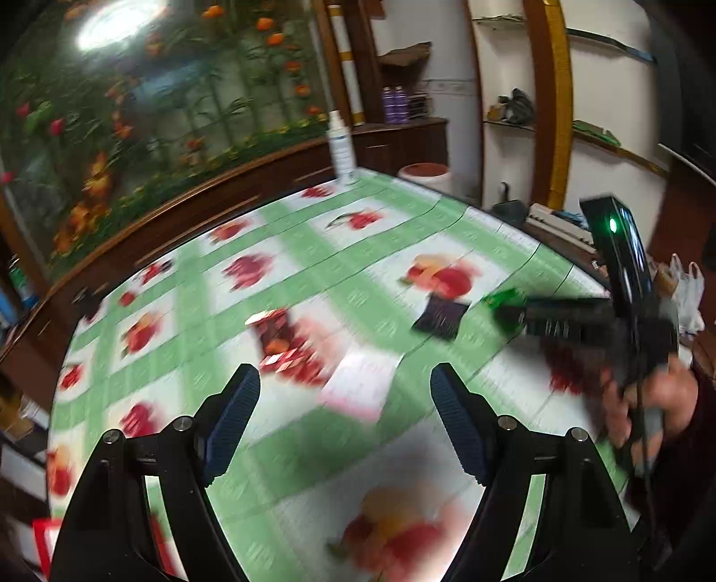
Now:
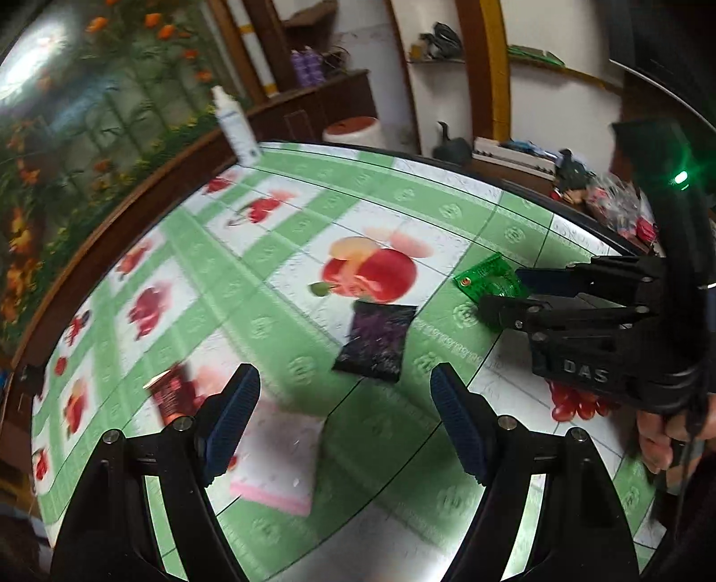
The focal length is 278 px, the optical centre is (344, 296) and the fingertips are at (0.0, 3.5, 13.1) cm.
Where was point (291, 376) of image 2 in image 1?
[379, 330]
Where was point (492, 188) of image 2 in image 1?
[533, 241]
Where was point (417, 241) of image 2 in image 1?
[474, 266]
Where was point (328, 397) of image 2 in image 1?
[405, 345]
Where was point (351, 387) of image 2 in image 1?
[422, 341]
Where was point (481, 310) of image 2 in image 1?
[503, 314]
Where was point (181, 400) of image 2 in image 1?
[282, 336]
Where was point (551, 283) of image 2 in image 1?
[548, 304]
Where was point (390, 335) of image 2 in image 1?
[451, 317]
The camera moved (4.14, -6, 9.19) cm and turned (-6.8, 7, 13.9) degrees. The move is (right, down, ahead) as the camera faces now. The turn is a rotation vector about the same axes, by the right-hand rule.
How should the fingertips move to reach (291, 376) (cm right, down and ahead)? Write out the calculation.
Match in image 1: (379, 330)
Lens distortion: small
With the camera's turn undone = (379, 330) rotated by (6.8, -7, -13.9) degrees = (348, 292)
Shift in y = 292 - 376 = -84 px
Pixels from centre = 292 - 296 = -4 px
Depth = (focal length * move down - pixels from centre * move ahead) / shift = (278 * (-6) - (-4) * 9.19) / (-84) = (-1668 - (-36.76)) / (-84) = -1631.24 / (-84) = 19.4 cm
Right of the camera ~ -3.9 cm
Down from the camera ~ 5.8 cm
From the fingertips = (right, down, depth) - fingertips = (-3.9, 5.8, 19.4) - (0.0, 3.5, 13.1) = (-3.9, 2.3, 6.3) cm
Would the fingertips close on that exact spot? no
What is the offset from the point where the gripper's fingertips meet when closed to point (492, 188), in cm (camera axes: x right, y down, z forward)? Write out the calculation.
Match in image 1: (533, 241)
Lens distortion: too large to triangulate
Estimated depth ~ 23.7 cm
Right of the camera ~ 15.0 cm
Down from the camera ~ -10.9 cm
From the fingertips = (right, down, depth) - fingertips = (15.0, -10.9, 23.7) - (0.0, 3.5, 13.1) = (15.0, -14.4, 10.6) cm
Would the fingertips close on that exact spot? no
